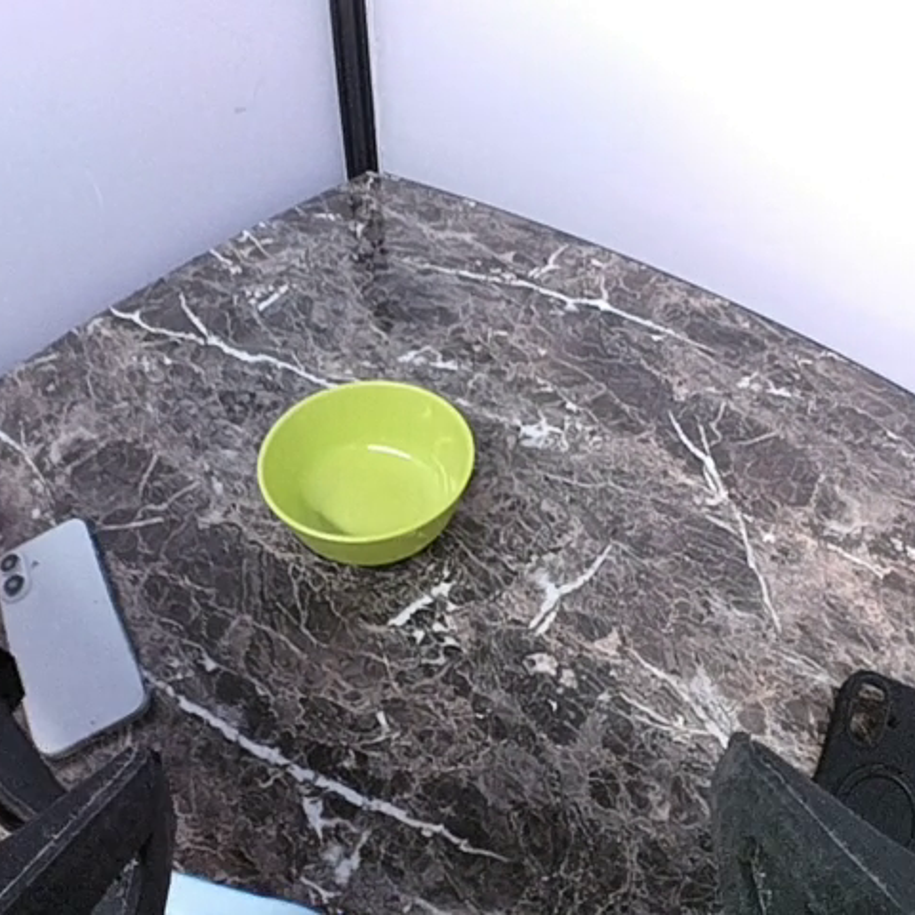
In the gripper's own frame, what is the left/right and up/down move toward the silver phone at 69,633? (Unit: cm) left 20.6 / down 13.3
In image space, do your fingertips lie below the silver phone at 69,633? yes
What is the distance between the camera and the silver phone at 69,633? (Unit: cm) 31.1
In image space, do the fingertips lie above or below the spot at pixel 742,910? above
